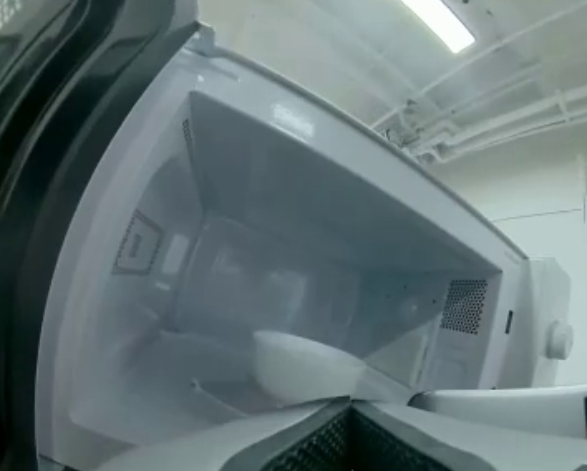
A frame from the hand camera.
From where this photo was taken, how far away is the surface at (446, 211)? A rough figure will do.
17 centimeters.
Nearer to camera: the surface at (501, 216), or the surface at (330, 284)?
The surface at (330, 284).
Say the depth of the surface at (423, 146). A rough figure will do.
246 centimeters.
